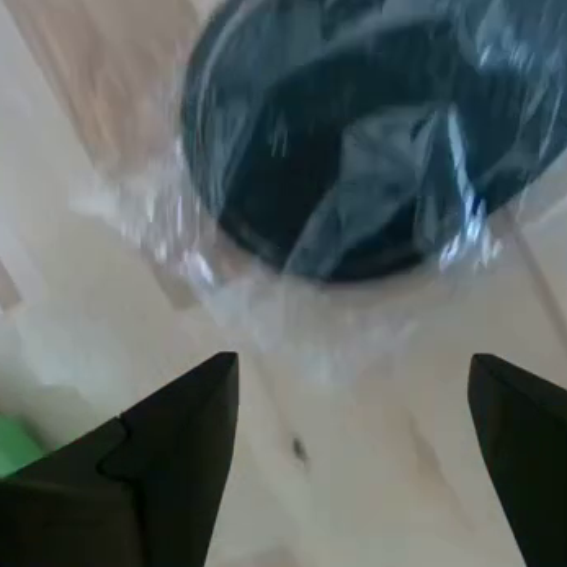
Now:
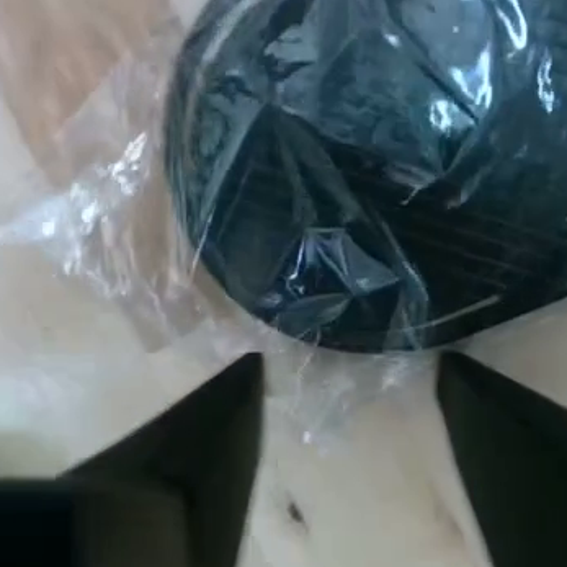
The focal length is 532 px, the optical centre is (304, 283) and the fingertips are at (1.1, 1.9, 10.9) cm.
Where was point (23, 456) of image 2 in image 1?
[64, 404]
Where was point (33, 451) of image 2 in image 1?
[72, 400]
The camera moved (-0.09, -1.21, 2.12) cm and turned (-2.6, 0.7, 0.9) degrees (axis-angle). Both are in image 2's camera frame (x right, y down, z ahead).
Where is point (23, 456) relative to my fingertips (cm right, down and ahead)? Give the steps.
In image 1: (64, 404)
Lens distortion: small
With the camera's turn undone = (64, 404) rotated by (2.6, -0.7, -0.9) degrees = (60, 383)
Parallax in y = 383 − 456 = -73 px
Pixels from centre = 383 − 283 = 100 px
Depth = (focal length × move down − pixels from centre × move ahead) ÷ parallax = (532 × (-1.21) − 100 × 2.12) ÷ (-73) = (-643.72 − 212) ÷ (-73) = -855.72 ÷ (-73) = 11.7 cm
Right of the camera = (x − centre x) × depth ÷ focal length = (23 − 304) × 11.7 ÷ 532 = -6.2 cm
Down from the camera = (y − centre y) × depth ÷ focal length = (456 − 283) × 11.7 ÷ 532 = 3.8 cm
Offset = (right, down, depth) − fingertips = (-6.2, 3.8, 11.7) − (1.1, 1.9, 10.9) = (-7.3, 1.9, 0.8) cm
Between the fingers? no
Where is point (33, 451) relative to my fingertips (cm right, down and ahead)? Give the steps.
In image 1: (72, 400)
Lens distortion: small
With the camera's turn undone = (72, 400) rotated by (2.6, -0.7, -0.9) degrees = (68, 379)
Parallax in y = 379 − 451 = -72 px
Pixels from centre = 379 − 283 = 96 px
Depth = (focal length × move down − pixels from centre × move ahead) ÷ parallax = (532 × (-1.21) − 96 × 2.12) ÷ (-72) = (-643.72 − 203.52) ÷ (-72) = -847.24 ÷ (-72) = 11.8 cm
Right of the camera = (x − centre x) × depth ÷ focal length = (33 − 304) × 11.8 ÷ 532 = -6.0 cm
Down from the camera = (y − centre y) × depth ÷ focal length = (451 − 283) × 11.8 ÷ 532 = 3.7 cm
Offset = (right, down, depth) − fingertips = (-6.0, 3.7, 11.8) − (1.1, 1.9, 10.9) = (-7.1, 1.8, 0.9) cm
Between the fingers? no
